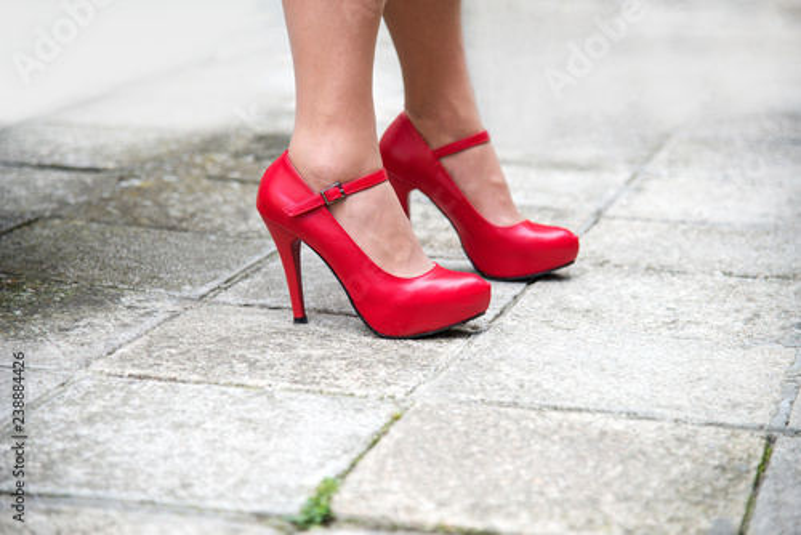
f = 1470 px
What distance separates the red high heel shoe at [356, 266] from the camera in meters? Roughly is fine.

1.3 meters.

How far from the camera would you say the shoe ankle strap at [337, 193] is in meters? Roughly is fine.

1.3 meters.

